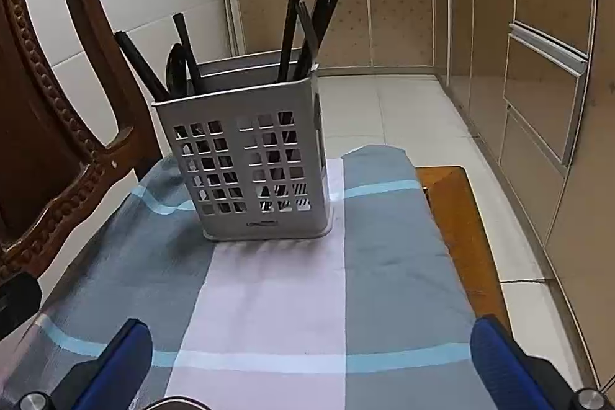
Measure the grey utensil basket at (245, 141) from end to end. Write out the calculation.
True span ≈ 18.3 cm
Opposite edges: (231, 58), (252, 239)
Span in pixels = sqrt((252 - 231)^2 + (239 - 58)^2) = 182 px
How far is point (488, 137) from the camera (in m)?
1.219
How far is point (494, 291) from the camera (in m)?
0.292
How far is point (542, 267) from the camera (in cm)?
83.4
